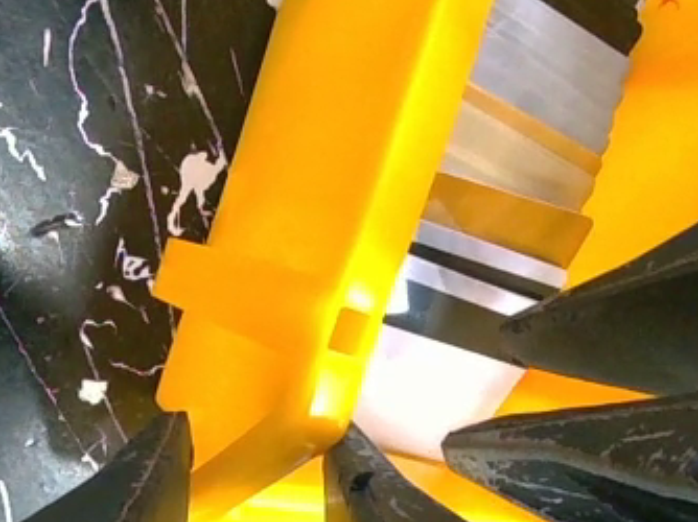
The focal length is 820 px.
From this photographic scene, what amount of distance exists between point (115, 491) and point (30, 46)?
0.107 metres

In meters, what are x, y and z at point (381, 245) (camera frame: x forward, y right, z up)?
(0.127, 0.005, 0.002)

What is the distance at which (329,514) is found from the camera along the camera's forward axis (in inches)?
5.41

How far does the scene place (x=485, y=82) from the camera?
20.2cm

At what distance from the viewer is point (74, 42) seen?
0.563 ft

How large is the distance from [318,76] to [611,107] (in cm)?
10.2

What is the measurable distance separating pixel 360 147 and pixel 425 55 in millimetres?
18

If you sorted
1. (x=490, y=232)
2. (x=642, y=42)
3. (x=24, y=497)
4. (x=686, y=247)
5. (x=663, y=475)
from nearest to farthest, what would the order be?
(x=663, y=475)
(x=686, y=247)
(x=24, y=497)
(x=490, y=232)
(x=642, y=42)

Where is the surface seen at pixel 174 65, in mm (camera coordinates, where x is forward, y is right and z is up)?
(185, -40, 44)

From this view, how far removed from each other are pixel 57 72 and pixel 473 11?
9.0cm

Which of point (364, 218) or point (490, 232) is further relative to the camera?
point (490, 232)

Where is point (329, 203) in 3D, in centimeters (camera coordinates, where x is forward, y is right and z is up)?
(13.9, -0.4, 0.9)

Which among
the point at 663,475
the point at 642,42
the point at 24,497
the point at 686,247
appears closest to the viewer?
the point at 663,475

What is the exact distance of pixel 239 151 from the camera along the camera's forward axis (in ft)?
0.604

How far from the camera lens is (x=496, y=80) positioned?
0.204m

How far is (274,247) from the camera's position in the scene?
0.496 feet

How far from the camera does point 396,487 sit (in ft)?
0.341

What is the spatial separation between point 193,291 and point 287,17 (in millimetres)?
64

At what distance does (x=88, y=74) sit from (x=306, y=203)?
0.209 feet

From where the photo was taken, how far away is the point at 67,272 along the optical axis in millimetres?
176

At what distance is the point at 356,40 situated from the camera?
0.149 meters

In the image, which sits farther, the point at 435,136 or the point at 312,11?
the point at 312,11

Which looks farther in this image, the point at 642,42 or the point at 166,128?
the point at 642,42
